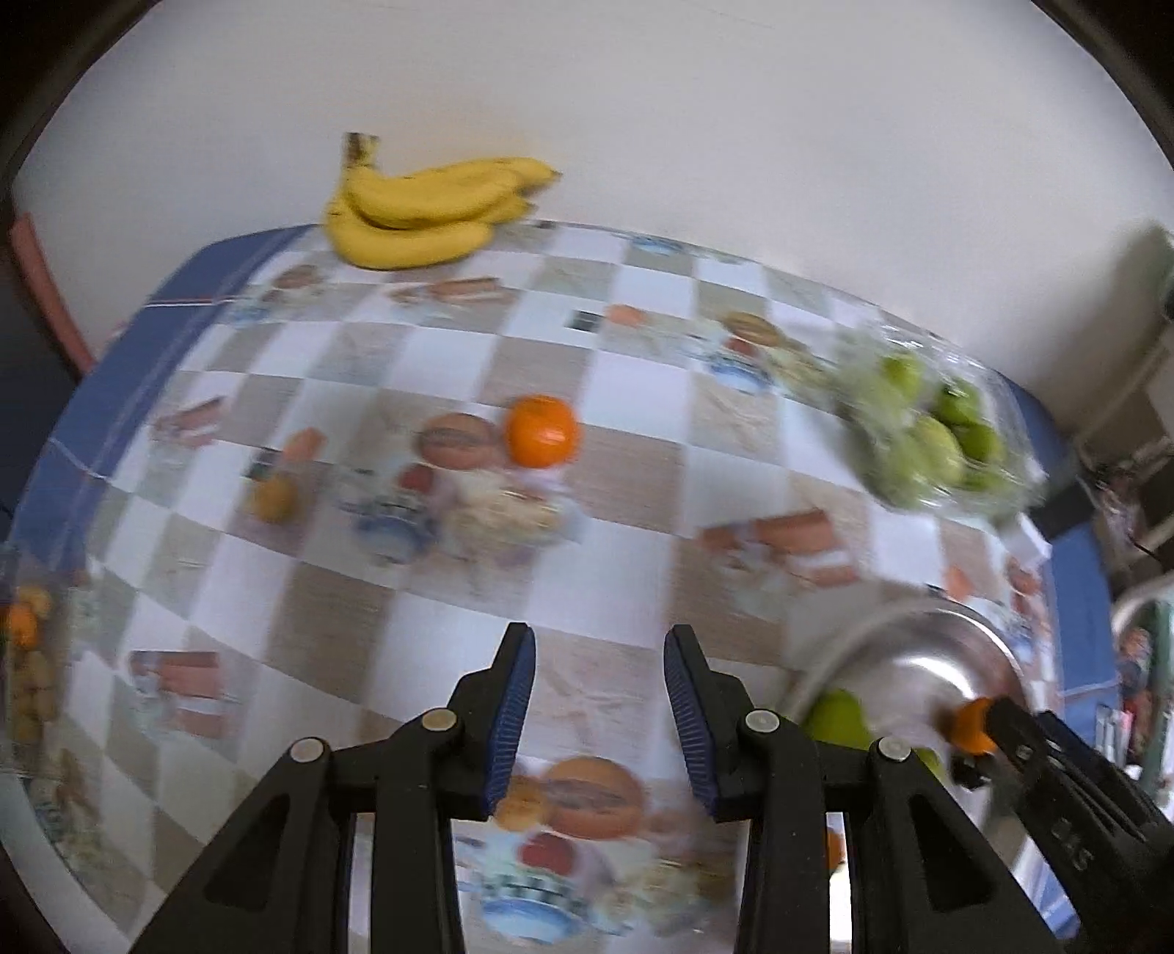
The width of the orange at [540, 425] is 3.8 cm.
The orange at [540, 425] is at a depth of 22.4 cm.
